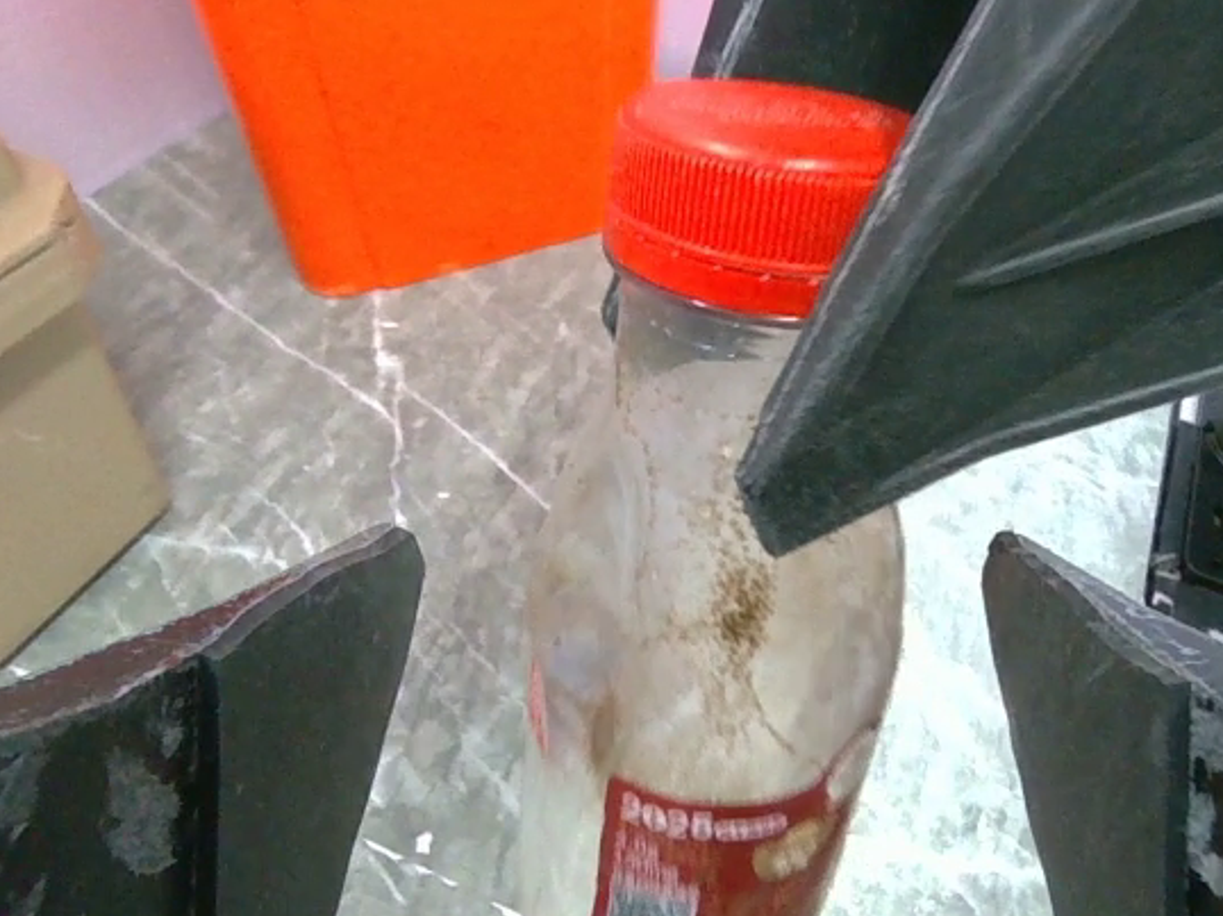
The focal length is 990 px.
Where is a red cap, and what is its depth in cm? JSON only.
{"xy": [751, 160], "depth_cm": 10.2}
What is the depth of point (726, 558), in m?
0.123
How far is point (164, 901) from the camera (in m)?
0.084
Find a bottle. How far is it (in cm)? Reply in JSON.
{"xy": [710, 648], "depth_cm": 12.7}
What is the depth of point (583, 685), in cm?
13.8
